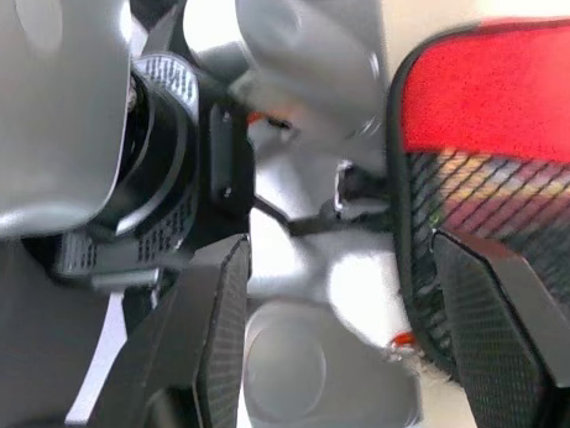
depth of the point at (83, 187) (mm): 146
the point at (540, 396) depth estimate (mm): 62
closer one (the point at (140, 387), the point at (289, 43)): point at (140, 387)
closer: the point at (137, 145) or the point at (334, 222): point at (137, 145)
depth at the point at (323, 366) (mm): 366
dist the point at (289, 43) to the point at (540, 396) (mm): 335
